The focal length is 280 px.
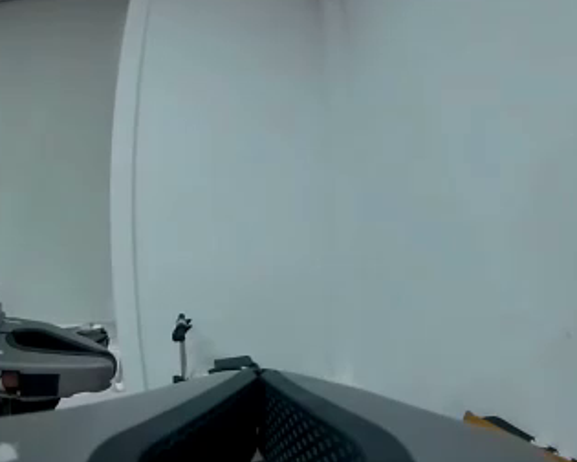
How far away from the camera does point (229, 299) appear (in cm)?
133.0

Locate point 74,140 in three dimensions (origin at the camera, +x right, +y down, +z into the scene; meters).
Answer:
(-1.095, -0.484, 1.156)

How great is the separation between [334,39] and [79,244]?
5.762ft

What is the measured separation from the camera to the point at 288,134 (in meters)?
1.402

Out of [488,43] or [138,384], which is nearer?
[488,43]

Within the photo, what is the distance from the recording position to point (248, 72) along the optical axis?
1.311 meters

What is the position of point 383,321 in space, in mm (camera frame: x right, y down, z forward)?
(433, 404, 1183)

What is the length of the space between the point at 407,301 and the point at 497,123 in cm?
70.7

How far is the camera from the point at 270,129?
1.366 meters

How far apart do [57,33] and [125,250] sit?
4.401 feet

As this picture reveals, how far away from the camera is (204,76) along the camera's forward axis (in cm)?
123.3

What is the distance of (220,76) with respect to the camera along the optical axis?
1.262 meters

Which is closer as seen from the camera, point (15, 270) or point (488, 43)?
point (488, 43)

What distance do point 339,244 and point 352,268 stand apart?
15.0cm

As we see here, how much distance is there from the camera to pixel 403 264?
1.074 m

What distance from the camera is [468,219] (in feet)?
2.657

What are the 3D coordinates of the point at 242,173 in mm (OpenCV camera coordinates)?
(-222, -285, 1326)

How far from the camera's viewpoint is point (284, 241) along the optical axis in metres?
1.419

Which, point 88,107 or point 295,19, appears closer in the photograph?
point 88,107

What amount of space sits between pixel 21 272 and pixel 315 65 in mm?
1989

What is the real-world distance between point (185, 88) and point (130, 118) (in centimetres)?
29.9
